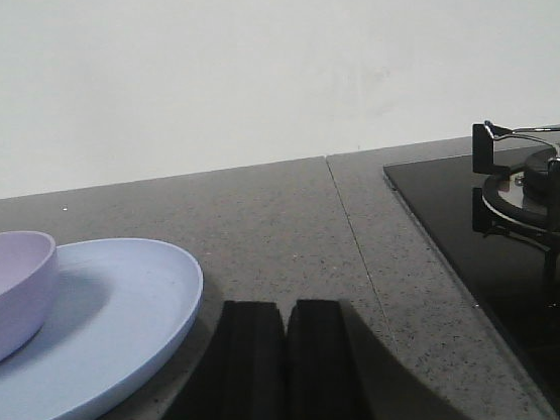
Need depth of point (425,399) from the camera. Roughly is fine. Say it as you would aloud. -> Eight centimetres.
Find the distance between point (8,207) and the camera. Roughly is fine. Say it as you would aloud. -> Sixty-six centimetres.
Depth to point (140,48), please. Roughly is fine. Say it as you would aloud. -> Sixty-four centimetres.
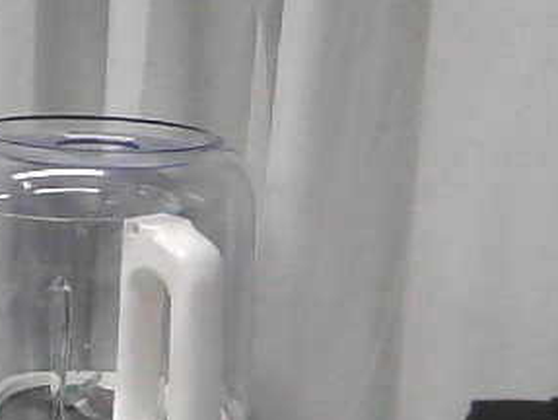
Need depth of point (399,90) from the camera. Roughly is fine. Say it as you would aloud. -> Sixty-nine centimetres.
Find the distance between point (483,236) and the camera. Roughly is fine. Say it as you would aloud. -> Seventy centimetres.
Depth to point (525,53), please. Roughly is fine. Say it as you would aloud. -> Sixty-eight centimetres.
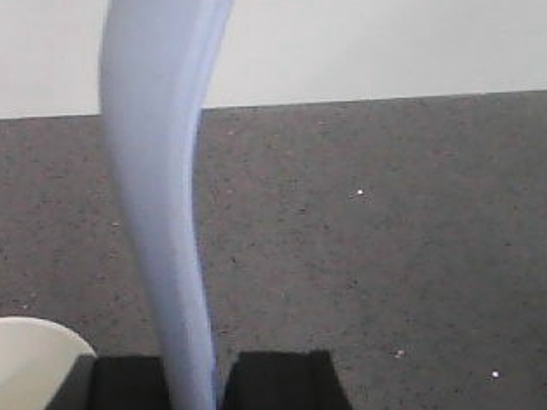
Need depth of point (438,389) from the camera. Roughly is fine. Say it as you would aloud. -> Fifty-four centimetres.
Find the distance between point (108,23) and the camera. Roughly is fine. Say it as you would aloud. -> Nine centimetres.
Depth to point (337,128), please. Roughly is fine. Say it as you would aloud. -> Seventy-three centimetres.
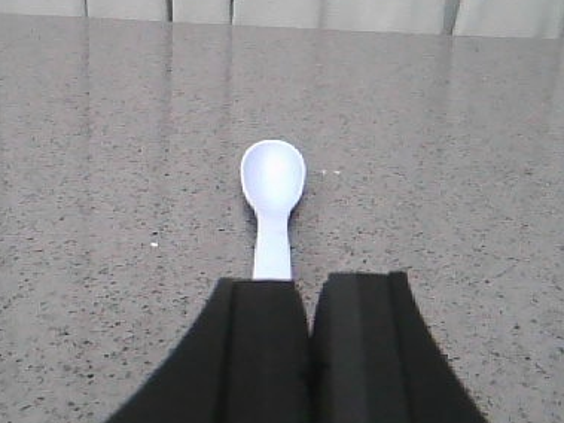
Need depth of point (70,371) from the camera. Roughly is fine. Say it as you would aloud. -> Twenty-nine centimetres.
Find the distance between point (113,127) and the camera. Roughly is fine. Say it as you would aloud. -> Forty-nine centimetres.
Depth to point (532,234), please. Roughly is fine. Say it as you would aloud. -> Forty centimetres.
